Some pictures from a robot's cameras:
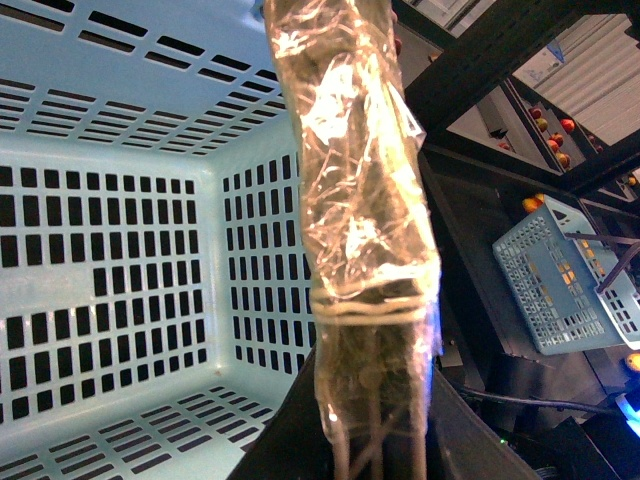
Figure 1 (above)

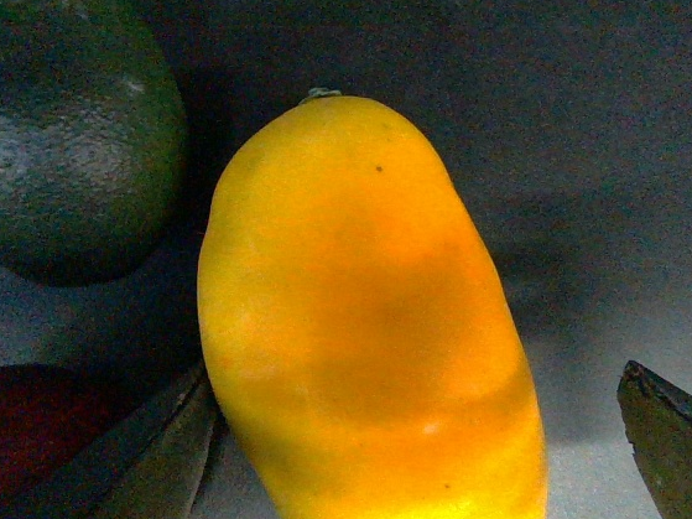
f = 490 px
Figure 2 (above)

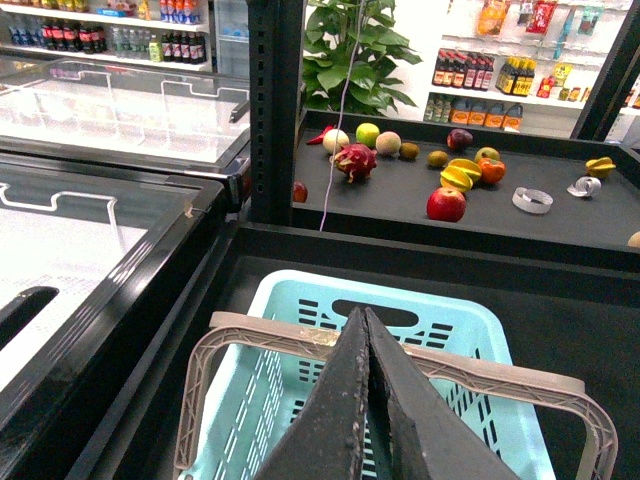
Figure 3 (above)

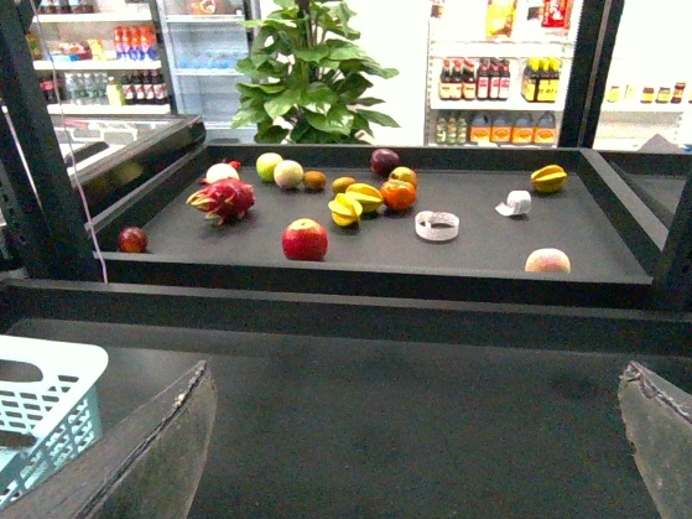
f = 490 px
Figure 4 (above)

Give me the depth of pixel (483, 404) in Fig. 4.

roughly 26.0 inches

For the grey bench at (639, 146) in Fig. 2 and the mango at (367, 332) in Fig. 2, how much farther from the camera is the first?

roughly 2.1 inches

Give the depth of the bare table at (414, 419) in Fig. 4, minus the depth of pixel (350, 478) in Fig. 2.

22.4 inches

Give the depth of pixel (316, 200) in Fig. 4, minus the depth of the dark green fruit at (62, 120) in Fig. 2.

47.1 inches

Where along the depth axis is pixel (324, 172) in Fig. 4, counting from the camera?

roughly 57.7 inches

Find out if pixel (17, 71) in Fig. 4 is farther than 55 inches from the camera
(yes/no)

no

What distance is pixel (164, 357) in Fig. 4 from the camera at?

roughly 30.6 inches

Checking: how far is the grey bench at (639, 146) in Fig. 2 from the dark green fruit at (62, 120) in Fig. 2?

roughly 5.4 inches

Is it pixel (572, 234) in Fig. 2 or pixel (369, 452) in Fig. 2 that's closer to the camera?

pixel (369, 452) in Fig. 2

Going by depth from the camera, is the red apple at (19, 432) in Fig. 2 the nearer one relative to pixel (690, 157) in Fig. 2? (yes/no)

yes

